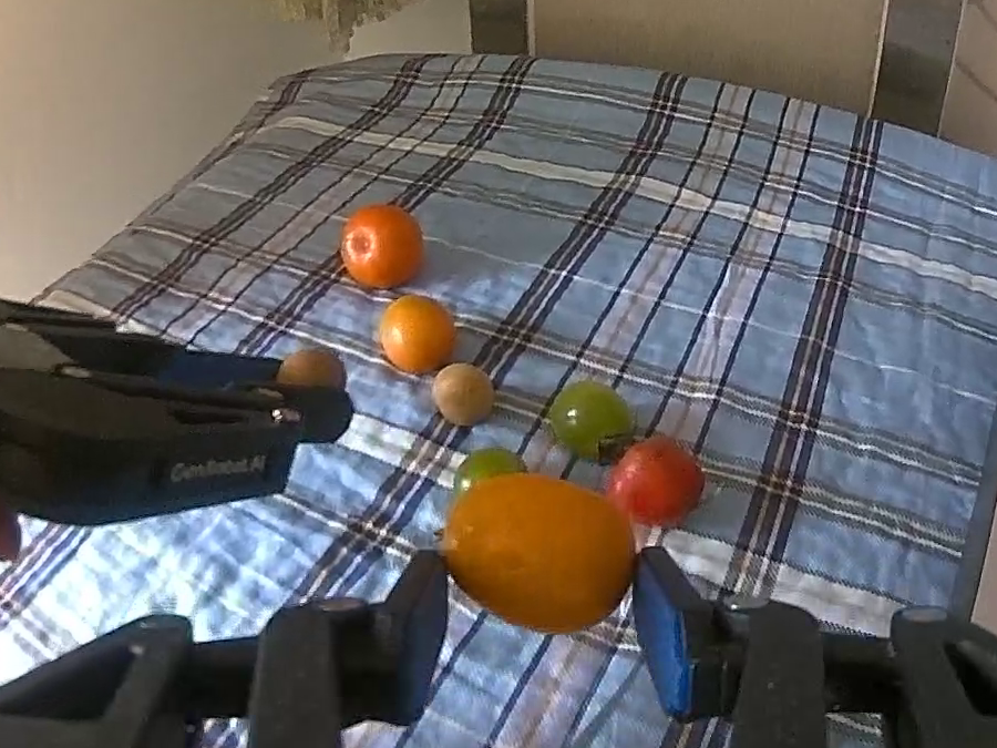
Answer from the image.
1. In the OpenGL convention, where the camera looks down the negative z axis, which object has a z value nearer to zero, the red fruit seen at (x=654, y=483) or the large orange fruit seen at (x=536, y=549)?
(A) the red fruit (B) the large orange fruit
(B) the large orange fruit
2. Would a stick that only spans the distance from the camera to the small orange fruit seen at (x=383, y=238) be long enough to touch the large orange fruit seen at (x=536, y=549) from the camera?
(A) yes (B) no
(A) yes
3. With x increasing to the right across the image, is the x-coordinate of the large orange fruit seen at (x=536, y=549) less than that of the small orange fruit seen at (x=383, y=238)?
(A) yes (B) no
(B) no
4. Suppose the robot spins its wrist half a turn around the camera's viewing axis. Would the small orange fruit seen at (x=383, y=238) then appear right or left of the red fruit seen at (x=654, y=483)?
(A) left (B) right
(B) right
